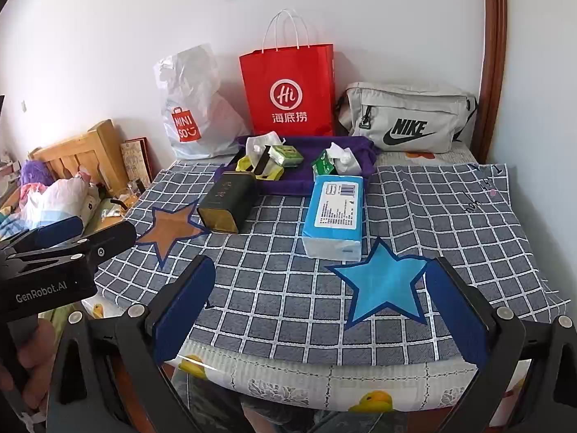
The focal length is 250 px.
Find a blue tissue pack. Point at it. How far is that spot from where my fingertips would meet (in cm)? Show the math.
Where the fingertips would meet: at (322, 255), depth ≈ 12.9 cm
Blue tissue pack: at (335, 214), depth ≈ 40.0 cm
Forward = object depth - fingertip depth = 40.0 - 12.9 = 27.1 cm
Right of the fingertips ≈ 2.2 cm
Down from the fingertips ≈ 0.9 cm
Total distance = sqrt(forward^2 + right^2 + down^2) = sqrt(27.1^2 + 2.2^2 + 0.9^2) = 27.2 cm
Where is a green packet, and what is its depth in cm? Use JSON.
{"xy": [323, 164], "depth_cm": 56.1}
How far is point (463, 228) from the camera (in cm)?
41.8
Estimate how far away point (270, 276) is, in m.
0.374
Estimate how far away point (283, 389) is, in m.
0.235
